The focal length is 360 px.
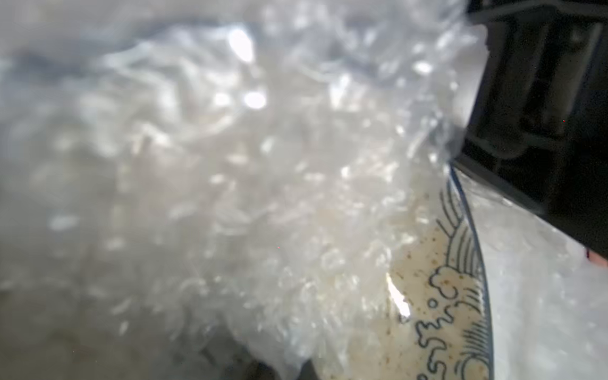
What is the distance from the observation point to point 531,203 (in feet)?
0.35

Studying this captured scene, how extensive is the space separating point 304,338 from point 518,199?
7.2 cm

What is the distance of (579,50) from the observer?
0.332 ft

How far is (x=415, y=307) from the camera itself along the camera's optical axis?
0.414 ft

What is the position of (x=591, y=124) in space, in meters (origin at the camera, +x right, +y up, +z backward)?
(0.077, 0.017, -0.101)

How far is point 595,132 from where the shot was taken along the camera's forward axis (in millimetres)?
102

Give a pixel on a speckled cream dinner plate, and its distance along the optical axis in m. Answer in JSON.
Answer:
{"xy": [453, 321], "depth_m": 0.125}

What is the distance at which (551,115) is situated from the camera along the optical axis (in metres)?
0.11

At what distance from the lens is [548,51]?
0.11 m

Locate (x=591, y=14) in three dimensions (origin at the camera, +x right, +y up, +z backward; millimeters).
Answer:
(74, 43, -95)

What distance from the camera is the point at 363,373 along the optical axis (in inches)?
4.83

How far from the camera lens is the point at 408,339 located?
12.5cm
